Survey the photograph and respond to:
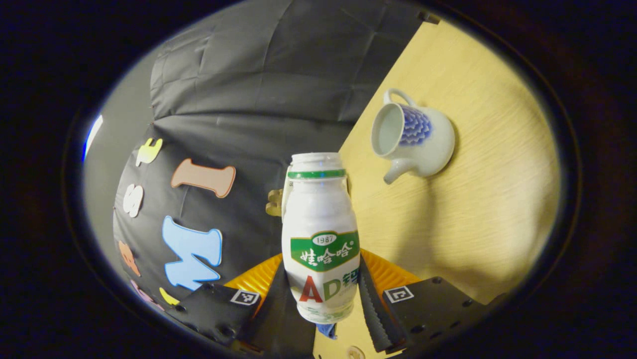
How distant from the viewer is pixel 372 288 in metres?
0.073

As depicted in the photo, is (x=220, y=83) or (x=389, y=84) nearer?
(x=389, y=84)

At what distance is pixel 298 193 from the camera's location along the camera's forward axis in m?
0.098

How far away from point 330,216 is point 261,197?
553 millimetres

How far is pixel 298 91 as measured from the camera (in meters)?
0.590

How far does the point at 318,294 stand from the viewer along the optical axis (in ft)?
0.286

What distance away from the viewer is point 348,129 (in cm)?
73.4

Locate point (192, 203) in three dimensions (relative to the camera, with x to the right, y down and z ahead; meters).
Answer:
(-0.510, 0.091, 0.477)

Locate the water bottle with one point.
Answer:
[320, 234]

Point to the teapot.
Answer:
[415,134]

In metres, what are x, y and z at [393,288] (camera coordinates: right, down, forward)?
(0.040, 0.066, 0.063)

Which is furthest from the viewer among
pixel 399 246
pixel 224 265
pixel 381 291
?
pixel 224 265

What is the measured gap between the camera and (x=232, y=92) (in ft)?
1.766

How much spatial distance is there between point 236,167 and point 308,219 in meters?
0.640

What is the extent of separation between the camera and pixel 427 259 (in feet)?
0.483

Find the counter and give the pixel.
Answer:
[477,215]

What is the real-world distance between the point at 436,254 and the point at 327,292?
143mm

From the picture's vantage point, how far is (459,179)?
5.21 inches

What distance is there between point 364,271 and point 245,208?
552mm
